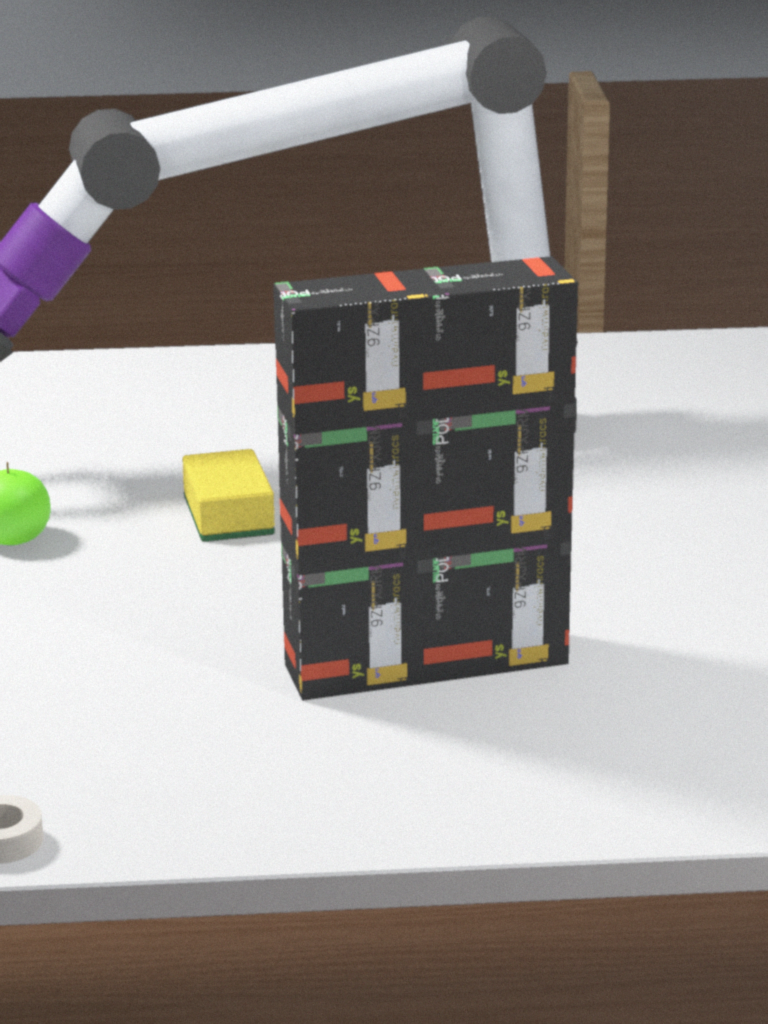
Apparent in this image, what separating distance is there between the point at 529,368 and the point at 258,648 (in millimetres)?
317

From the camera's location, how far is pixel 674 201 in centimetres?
555.4

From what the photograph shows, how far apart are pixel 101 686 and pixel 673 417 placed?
0.690 m

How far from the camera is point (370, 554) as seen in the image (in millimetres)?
1833

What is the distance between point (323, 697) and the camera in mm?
1872

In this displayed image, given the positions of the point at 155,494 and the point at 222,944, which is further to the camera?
the point at 222,944

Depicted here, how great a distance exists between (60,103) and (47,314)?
1481mm

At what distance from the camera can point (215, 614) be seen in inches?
78.56

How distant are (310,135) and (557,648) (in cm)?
51.6

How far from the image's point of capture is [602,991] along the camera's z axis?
2.938 meters

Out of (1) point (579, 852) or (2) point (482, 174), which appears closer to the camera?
(1) point (579, 852)

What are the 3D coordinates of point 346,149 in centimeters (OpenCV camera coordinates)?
(-8.7, -84.0, 592.3)

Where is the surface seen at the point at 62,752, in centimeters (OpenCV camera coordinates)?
(-22.7, 17.0, 180.5)

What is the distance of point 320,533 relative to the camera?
1.816m

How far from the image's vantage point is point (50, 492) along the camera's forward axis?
220.6 cm

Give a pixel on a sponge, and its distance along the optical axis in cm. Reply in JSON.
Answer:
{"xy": [228, 495], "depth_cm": 210.3}

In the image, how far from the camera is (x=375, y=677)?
187.6 cm
